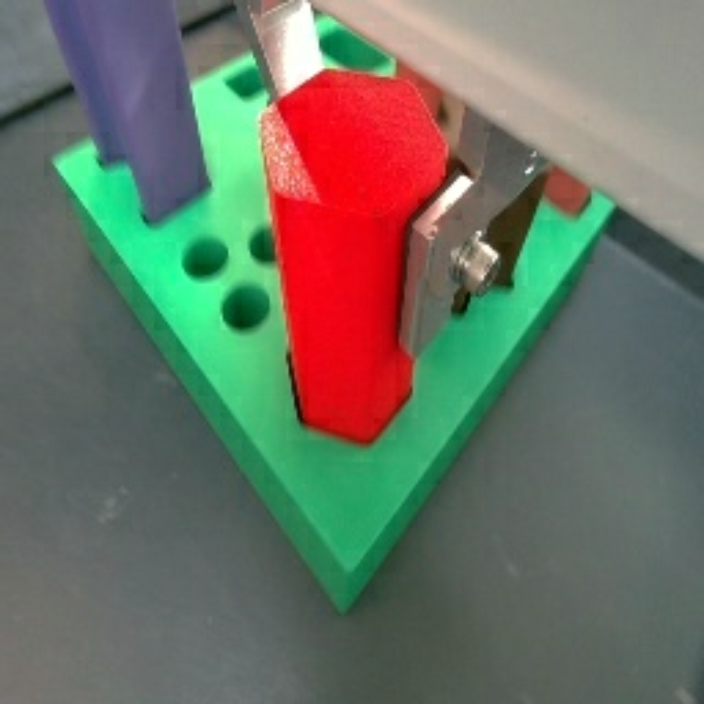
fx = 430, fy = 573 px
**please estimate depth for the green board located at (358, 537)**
5.9 inches

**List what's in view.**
A red hexagonal block, a green board with holes, purple upright pieces, metal gripper fingers, part of a reddish block and a dark grey surface.

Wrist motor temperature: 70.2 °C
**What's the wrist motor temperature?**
The wrist motor temperature is 70.2 °C.

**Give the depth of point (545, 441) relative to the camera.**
8.9 inches

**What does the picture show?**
A metal robot gripper is positioned around a red six-sided block standing in a green board with shaped holes, on a dark grey surface.

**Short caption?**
Gripper at a red hexagonal block

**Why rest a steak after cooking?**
Resting helps the meat hold on to more of its juices when it's cut.

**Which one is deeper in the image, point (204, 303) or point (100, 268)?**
point (100, 268)

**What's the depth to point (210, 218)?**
8.6 inches

